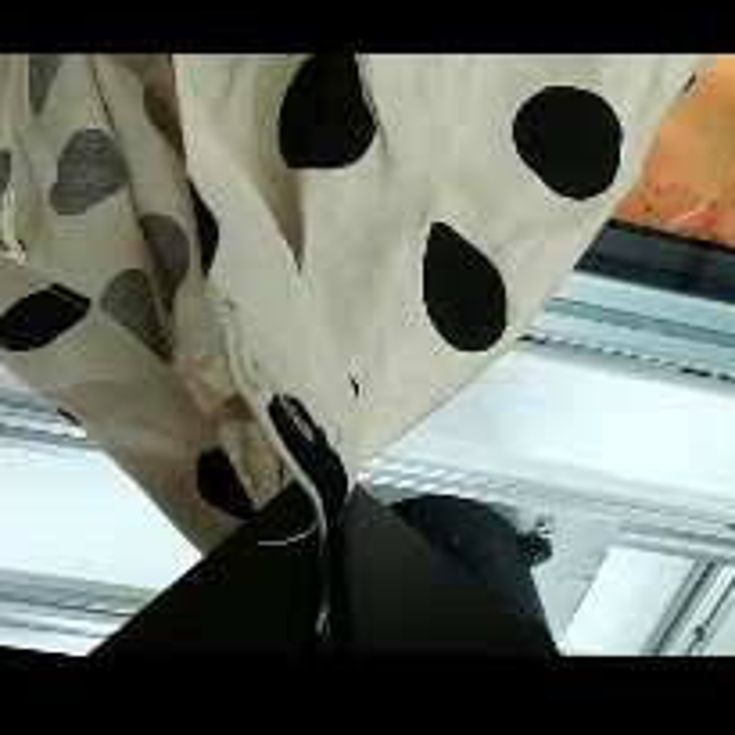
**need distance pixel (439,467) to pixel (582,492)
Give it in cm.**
8.2 cm

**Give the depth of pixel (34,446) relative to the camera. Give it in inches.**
16.5 in

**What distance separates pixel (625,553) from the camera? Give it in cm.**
48.3 cm

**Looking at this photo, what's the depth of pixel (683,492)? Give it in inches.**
18.1 in

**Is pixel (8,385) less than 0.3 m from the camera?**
nope

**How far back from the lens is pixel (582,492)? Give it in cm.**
45.6 cm

